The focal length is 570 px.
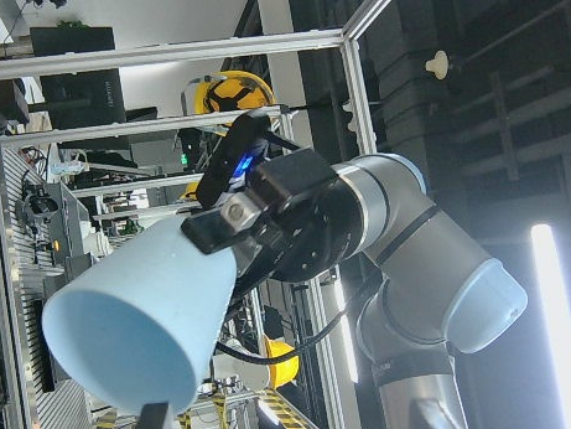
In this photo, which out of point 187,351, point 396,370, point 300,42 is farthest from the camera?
point 300,42

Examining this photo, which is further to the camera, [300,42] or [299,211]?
[300,42]

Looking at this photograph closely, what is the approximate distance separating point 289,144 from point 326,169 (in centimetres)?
5.2

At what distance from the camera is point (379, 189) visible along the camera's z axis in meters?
0.473

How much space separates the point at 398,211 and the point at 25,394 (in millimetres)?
1475

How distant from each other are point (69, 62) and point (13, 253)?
2.456ft

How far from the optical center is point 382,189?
0.478 metres

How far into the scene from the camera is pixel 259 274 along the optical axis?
1.307 feet

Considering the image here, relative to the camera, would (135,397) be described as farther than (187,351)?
Yes

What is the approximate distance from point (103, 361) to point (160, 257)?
60 mm

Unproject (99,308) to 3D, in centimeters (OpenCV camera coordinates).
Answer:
(-9.0, 4.5, 27.1)

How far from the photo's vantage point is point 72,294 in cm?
26.4

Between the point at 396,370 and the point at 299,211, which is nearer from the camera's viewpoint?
the point at 299,211

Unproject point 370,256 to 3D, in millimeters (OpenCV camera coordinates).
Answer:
(74, 36, 506)

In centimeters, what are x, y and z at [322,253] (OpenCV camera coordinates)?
(2.6, 2.8, 41.3)

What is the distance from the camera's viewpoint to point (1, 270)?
161.6 centimetres

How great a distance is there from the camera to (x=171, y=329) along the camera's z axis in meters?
0.265

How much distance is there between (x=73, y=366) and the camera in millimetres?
286

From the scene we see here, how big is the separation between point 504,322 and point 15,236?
1.638 meters

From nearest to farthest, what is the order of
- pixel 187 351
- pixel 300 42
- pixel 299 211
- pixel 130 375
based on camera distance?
1. pixel 187 351
2. pixel 130 375
3. pixel 299 211
4. pixel 300 42

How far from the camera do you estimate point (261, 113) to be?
1.507 ft

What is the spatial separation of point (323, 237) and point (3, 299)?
58.21 inches

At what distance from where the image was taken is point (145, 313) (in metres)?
0.259
